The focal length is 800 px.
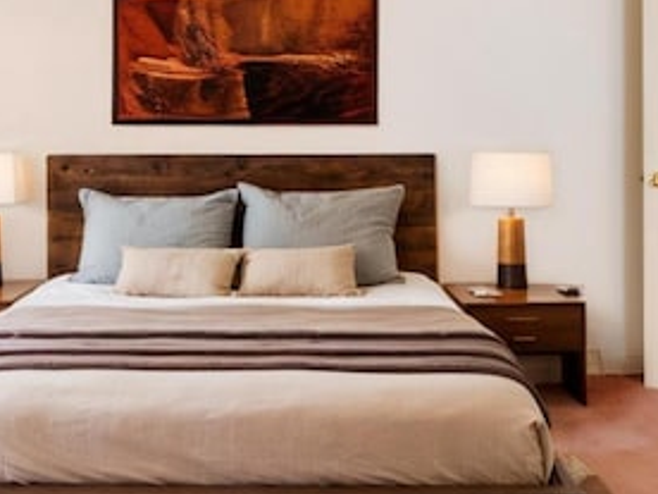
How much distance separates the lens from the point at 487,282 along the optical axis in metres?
4.05

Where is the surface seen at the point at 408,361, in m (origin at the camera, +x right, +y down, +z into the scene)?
(0.20, 0.29, 2.21)

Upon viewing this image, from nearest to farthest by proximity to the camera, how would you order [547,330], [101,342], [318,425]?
[318,425], [101,342], [547,330]

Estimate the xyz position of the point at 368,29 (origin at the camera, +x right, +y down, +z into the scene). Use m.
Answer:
(0.19, -1.06, 3.85)

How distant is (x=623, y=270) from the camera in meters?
4.17

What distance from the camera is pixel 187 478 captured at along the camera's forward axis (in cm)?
190

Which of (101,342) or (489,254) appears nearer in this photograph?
(101,342)

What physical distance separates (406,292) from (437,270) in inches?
29.2

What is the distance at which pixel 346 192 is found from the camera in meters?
3.74

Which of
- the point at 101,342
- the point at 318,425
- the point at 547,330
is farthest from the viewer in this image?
the point at 547,330

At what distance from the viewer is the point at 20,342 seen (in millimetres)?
2241

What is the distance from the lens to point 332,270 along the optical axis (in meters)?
3.22

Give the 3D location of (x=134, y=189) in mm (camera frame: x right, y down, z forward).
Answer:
(-940, -277, 3796)

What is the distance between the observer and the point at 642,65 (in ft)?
12.9

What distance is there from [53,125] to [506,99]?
2225 mm

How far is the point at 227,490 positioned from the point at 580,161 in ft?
9.16

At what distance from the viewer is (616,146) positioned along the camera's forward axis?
160 inches

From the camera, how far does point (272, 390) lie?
1997 mm

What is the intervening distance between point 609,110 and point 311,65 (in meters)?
1.47

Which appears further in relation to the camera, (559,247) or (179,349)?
(559,247)

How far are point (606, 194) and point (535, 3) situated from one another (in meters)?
1.00

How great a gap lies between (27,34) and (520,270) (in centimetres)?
260

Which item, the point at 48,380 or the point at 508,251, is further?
the point at 508,251
